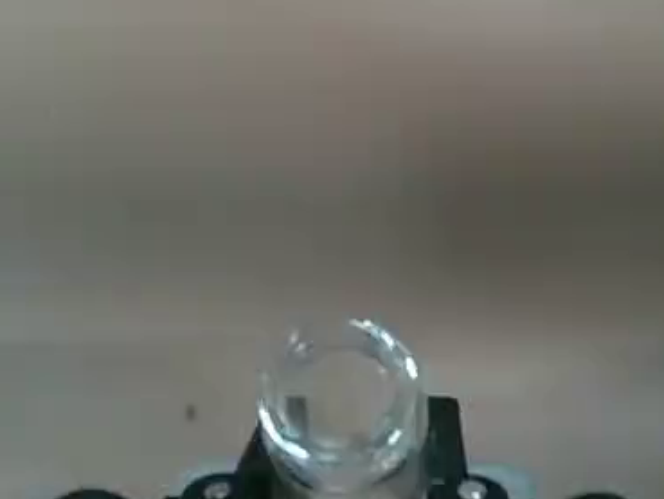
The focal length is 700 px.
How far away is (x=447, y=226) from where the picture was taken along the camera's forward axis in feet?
0.83

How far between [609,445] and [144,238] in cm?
16.9

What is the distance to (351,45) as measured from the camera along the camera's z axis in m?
0.30

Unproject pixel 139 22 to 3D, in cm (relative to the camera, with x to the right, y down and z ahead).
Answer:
(-8.5, -10.2, 31.5)

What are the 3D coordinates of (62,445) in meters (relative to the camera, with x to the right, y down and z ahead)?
(-0.078, 0.057, 0.216)

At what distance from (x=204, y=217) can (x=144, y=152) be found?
0.133ft

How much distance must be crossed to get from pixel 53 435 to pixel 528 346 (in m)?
0.15

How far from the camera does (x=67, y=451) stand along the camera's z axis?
215mm

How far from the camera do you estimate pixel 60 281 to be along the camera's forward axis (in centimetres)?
24.6

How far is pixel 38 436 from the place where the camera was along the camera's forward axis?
218mm

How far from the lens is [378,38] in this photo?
12.07 inches

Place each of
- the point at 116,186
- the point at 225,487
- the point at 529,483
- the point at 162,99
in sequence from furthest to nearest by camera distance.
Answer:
the point at 162,99, the point at 116,186, the point at 529,483, the point at 225,487

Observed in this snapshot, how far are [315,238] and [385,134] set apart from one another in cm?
5.6

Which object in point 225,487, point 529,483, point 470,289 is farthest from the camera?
point 470,289

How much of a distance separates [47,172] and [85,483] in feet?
0.39

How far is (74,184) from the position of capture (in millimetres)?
268

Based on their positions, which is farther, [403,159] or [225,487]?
[403,159]

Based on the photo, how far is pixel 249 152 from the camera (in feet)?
0.90

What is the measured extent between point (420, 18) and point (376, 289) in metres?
0.14

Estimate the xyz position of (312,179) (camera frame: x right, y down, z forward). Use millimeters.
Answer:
(-7, -27, 265)

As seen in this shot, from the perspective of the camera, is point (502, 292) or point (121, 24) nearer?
point (502, 292)

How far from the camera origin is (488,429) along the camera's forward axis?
8.38 inches
